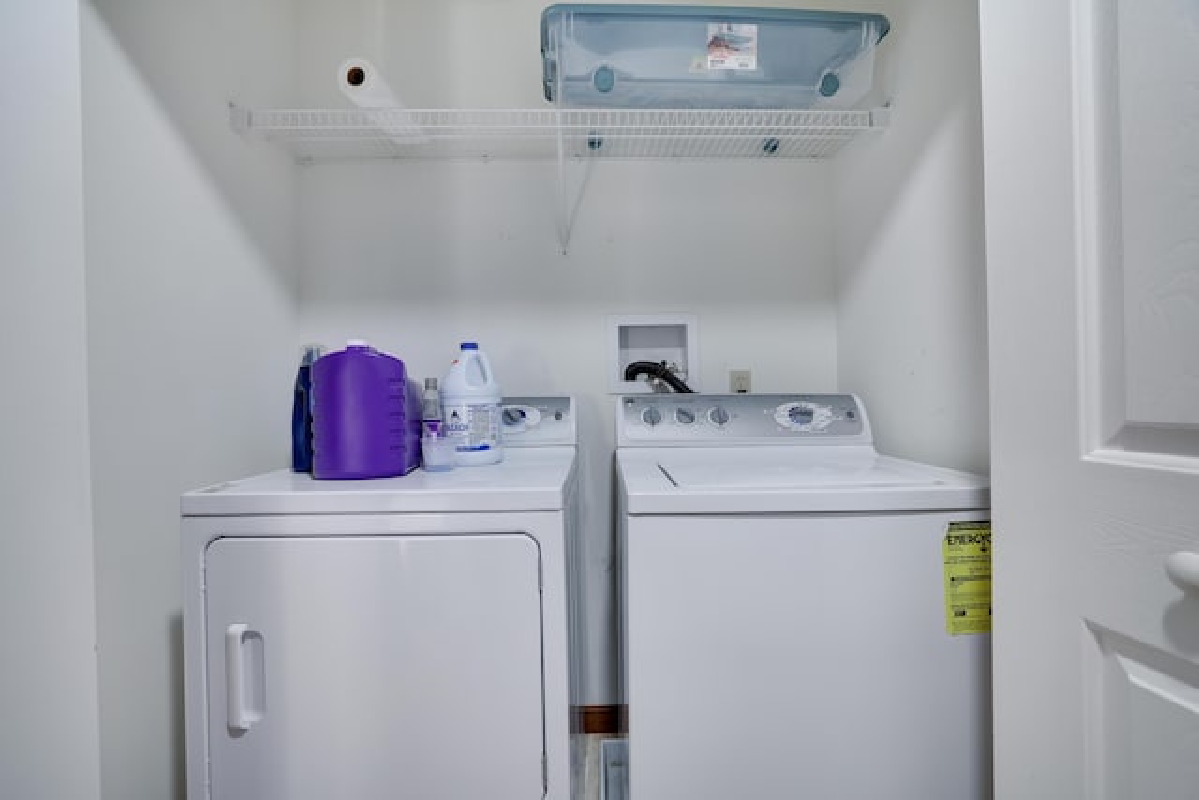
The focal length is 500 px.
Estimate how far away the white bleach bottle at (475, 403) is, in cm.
131.3
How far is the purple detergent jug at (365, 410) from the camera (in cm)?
109.2
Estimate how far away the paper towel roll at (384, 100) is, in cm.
141.0
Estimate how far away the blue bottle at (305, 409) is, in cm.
120.9
